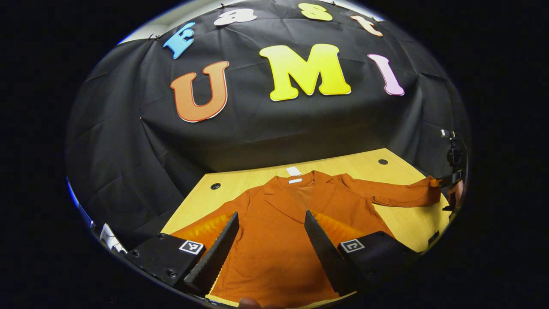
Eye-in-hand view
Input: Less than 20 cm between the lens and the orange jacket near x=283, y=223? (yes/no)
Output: no
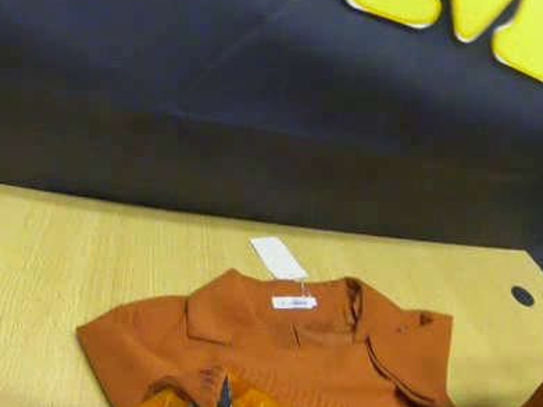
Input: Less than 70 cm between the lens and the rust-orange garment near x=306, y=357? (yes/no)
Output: yes
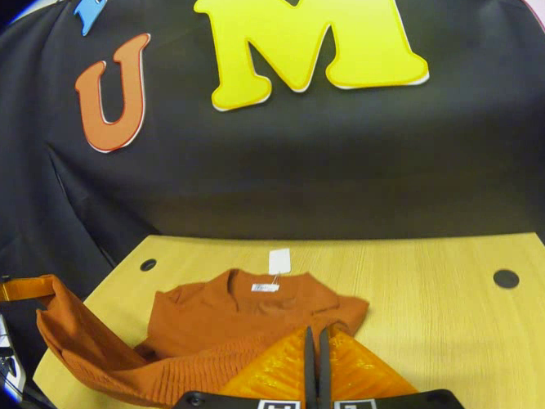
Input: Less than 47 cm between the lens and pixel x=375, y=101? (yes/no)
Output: yes
